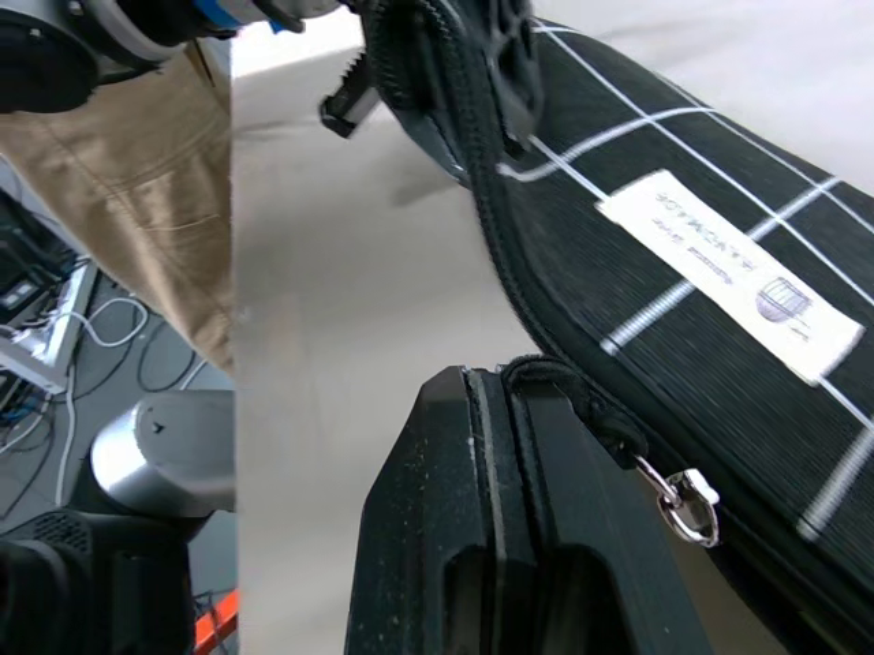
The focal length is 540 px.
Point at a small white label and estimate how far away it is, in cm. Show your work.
Position in the image: (729, 274)
Opposite edges: (624, 187), (842, 360)
Apparent size = √((842 − 624)² + (360 − 187)²) = 278 px
True size ≈ 6.0 cm
Distance from the camera = focal length × true size ÷ apparent size = 540 × 6.0 ÷ 278 = 11.7 cm
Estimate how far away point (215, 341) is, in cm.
85.0
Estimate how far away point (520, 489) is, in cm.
6.3
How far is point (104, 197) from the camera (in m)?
0.648
